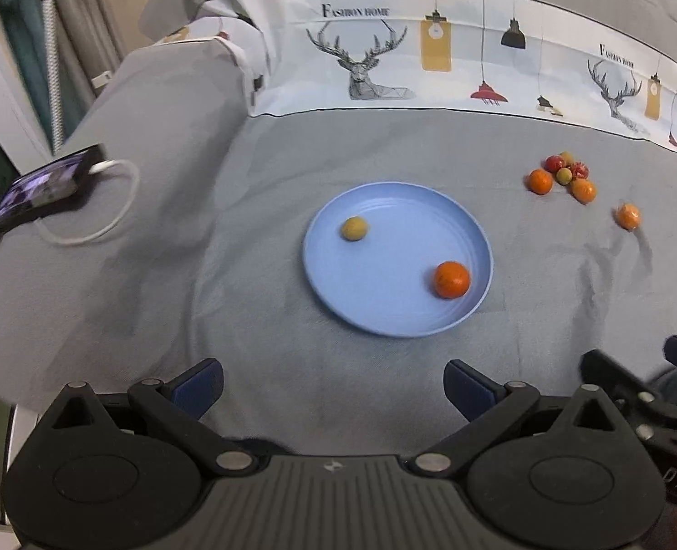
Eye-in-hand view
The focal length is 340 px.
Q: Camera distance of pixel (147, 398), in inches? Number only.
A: 3.1
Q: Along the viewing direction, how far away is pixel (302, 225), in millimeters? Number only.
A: 390
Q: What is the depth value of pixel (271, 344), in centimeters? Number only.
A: 31.5
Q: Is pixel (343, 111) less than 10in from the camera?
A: No.
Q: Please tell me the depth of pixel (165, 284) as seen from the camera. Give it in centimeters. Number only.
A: 29.0
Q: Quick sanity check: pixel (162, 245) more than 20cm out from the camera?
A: Yes.
